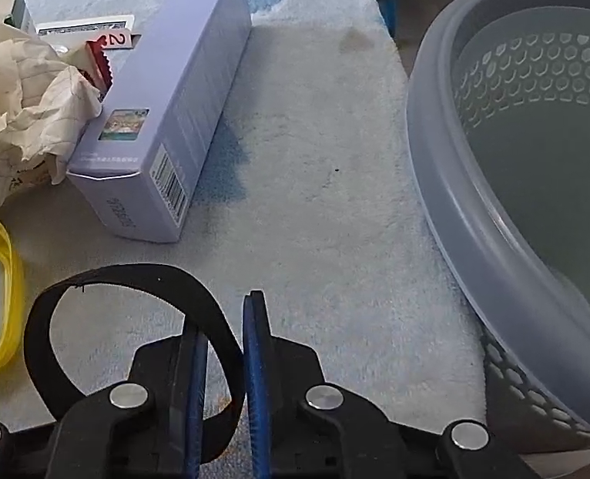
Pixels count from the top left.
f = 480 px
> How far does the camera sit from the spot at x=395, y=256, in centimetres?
17.1 centimetres
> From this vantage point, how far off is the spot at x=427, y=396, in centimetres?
14.2 centimetres
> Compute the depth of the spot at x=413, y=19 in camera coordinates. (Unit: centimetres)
96.6 centimetres
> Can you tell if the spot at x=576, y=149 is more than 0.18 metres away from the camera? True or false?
true
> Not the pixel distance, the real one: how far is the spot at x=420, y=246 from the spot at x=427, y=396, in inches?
2.2 inches
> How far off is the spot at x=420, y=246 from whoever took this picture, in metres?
0.171 metres
